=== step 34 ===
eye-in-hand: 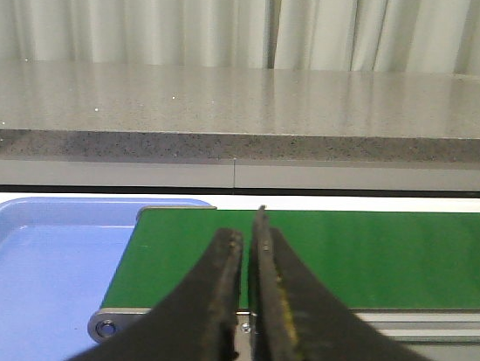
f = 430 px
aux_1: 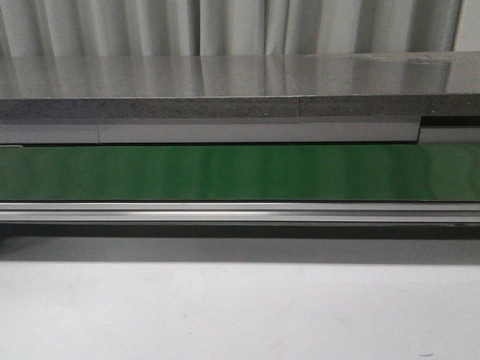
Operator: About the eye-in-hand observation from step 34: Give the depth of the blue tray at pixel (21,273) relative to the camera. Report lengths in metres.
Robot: 0.452
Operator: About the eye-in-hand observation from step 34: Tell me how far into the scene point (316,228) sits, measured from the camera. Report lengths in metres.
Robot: 0.416
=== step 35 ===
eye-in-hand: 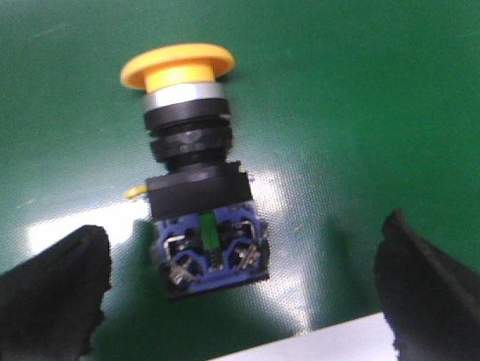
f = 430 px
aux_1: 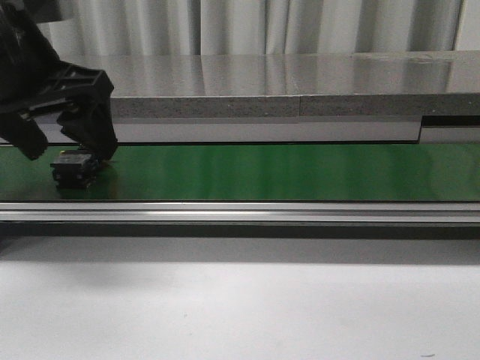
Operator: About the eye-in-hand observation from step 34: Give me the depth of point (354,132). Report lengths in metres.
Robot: 0.612
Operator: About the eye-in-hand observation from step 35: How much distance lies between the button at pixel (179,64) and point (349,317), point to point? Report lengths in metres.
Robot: 0.113
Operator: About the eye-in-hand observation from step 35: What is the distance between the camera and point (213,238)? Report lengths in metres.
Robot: 0.136
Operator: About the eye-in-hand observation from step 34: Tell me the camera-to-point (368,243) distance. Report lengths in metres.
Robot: 0.392
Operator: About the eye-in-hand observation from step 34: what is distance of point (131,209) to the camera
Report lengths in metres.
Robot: 0.537
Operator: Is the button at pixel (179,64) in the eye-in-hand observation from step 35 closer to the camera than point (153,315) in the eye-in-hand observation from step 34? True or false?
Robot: false
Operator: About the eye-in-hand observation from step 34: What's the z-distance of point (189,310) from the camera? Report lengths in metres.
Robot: 0.076
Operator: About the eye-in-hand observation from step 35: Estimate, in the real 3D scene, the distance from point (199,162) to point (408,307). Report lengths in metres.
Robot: 0.075
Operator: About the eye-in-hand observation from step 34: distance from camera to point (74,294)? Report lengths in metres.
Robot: 0.424
